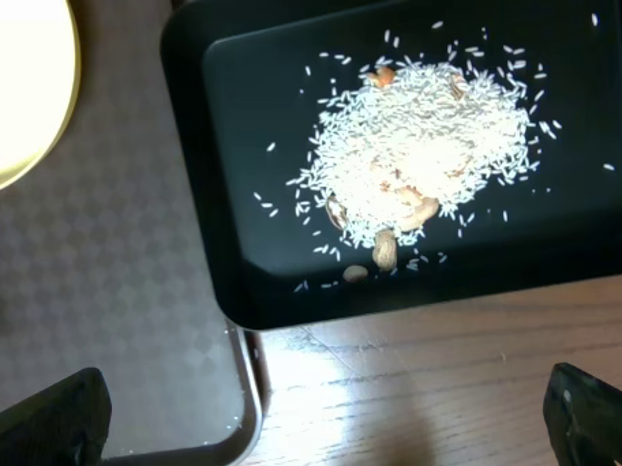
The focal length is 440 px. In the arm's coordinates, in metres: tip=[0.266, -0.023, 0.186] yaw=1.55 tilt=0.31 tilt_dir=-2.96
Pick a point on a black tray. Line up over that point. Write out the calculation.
Black tray: at (614, 222)
Spot straight below the gripper: (338, 258)
Gap right in the image ~ 0.172 m
Gap up in the image ~ 0.026 m
Image right, in the arm's axes = (cos(yaw), sin(yaw)) = (cos(1.55), sin(1.55)) = (0.021, 1.000)
Image up, in the arm's axes = (-sin(yaw), cos(yaw)) = (-1.000, 0.021)
Move = gap right * image right + gap up * image up = 0.172 * (0.021, 1.000) + 0.026 * (-1.000, 0.021) = (-0.022, 0.173) m
Goal = tip + move = (0.266, -0.023) + (-0.022, 0.173) = (0.244, 0.150) m
Length of the move = sqrt((-0.022)**2 + 0.173**2) = 0.174 m
Lined up already (within 0.02 m)? 0.174 >= 0.02, so no
